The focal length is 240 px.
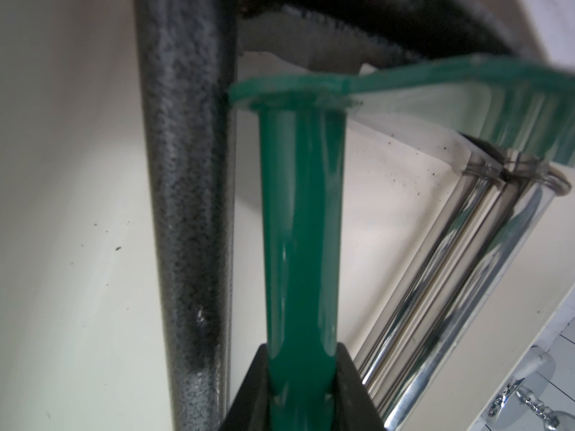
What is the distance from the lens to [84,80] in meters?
0.093

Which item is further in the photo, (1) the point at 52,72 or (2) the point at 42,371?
(2) the point at 42,371

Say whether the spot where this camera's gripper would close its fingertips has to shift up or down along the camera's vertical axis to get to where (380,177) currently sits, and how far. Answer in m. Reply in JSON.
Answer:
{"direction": "up", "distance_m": 0.073}

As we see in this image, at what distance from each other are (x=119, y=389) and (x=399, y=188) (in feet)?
0.675

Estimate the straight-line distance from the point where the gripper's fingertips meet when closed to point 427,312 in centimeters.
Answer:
10.5

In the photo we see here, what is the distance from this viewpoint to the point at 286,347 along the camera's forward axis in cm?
6.6

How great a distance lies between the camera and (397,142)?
0.481 ft

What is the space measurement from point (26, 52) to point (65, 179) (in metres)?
0.041

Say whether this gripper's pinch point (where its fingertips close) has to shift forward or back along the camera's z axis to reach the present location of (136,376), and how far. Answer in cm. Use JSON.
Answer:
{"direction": "forward", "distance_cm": 4.7}

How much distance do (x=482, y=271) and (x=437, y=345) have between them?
0.049 metres

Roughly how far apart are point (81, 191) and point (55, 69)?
0.042 metres

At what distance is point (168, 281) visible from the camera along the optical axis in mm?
71

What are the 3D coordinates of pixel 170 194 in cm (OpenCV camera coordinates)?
(-2.9, -0.5, 6.1)

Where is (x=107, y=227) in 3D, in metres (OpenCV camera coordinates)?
(-0.081, 0.005, 0.110)

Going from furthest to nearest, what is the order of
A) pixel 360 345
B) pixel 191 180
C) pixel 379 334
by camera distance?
1. pixel 360 345
2. pixel 379 334
3. pixel 191 180

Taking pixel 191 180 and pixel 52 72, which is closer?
pixel 191 180

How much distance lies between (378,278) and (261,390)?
144mm

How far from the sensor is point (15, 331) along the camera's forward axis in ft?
0.370

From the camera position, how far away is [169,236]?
2.58 inches

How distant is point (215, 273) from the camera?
0.241 feet

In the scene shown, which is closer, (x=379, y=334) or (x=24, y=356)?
(x=24, y=356)

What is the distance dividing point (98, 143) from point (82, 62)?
0.027 m

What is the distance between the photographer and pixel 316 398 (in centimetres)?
6.7

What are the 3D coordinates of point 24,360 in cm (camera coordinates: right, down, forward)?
(-12.5, 6.5, 11.8)

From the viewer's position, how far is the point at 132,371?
140 mm

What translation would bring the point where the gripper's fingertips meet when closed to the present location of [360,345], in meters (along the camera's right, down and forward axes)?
(0.061, 0.055, 0.112)

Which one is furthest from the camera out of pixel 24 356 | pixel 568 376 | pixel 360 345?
pixel 568 376
